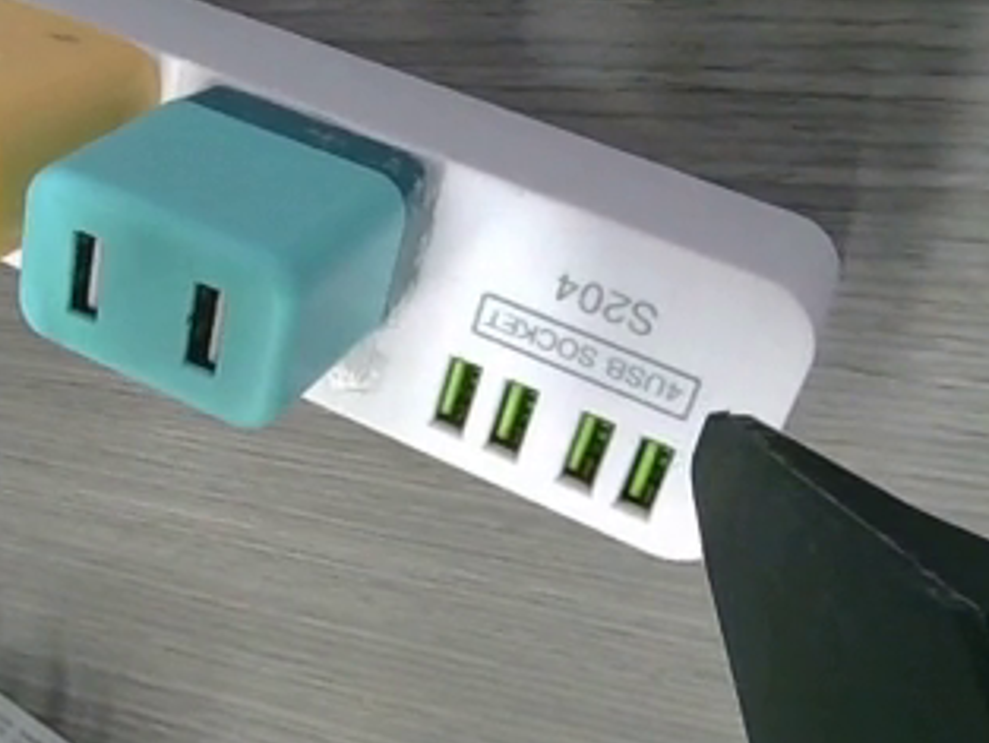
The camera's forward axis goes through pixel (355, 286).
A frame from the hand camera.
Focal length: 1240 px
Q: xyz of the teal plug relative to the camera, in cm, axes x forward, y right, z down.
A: 14.7, -1.7, -0.5
